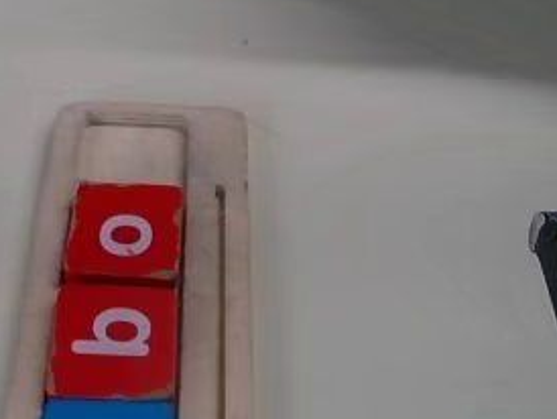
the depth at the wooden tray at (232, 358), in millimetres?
That's 202 millimetres.

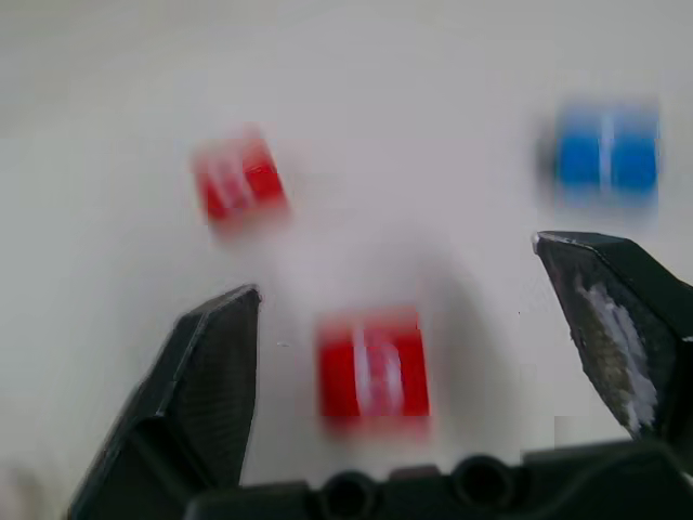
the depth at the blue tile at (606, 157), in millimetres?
That's 129 millimetres.

